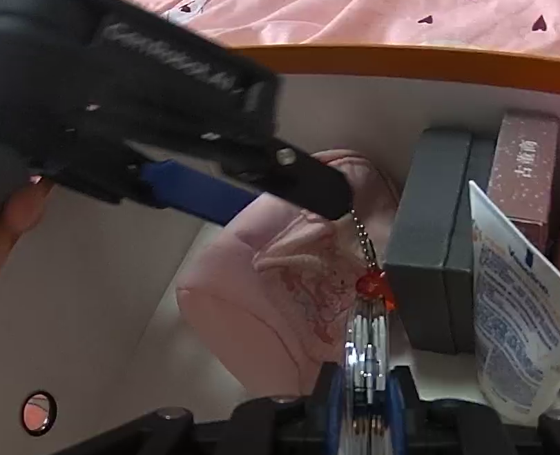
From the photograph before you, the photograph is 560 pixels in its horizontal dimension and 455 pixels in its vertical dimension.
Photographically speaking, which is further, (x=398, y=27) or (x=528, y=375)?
(x=398, y=27)

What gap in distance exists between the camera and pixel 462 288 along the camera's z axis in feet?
0.596

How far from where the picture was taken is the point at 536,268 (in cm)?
13.1

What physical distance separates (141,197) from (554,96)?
17.3cm

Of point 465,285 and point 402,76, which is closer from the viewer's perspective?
point 465,285

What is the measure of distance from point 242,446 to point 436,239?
0.127m

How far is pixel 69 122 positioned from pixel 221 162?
0.048 metres

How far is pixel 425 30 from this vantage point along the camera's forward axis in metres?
0.315

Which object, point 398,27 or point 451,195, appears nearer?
point 451,195

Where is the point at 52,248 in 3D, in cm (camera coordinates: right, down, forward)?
(-11.0, 0.8, 23.0)

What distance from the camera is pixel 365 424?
0.118 m

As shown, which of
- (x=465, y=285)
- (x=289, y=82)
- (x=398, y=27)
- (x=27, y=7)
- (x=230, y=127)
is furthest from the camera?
(x=398, y=27)

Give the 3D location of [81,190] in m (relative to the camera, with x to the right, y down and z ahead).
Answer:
(-0.084, -0.016, 0.207)

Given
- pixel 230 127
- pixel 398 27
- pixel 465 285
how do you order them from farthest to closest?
1. pixel 398 27
2. pixel 465 285
3. pixel 230 127

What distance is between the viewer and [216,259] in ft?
0.650

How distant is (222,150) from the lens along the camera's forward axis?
0.488ft

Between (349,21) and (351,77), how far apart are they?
147 millimetres

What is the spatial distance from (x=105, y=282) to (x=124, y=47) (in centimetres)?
17.2

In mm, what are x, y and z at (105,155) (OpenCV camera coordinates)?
(-70, -29, 197)

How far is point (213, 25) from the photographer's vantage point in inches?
16.90

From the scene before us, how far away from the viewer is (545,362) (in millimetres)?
141

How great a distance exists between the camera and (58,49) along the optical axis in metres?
0.110

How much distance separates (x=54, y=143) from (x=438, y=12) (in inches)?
10.93
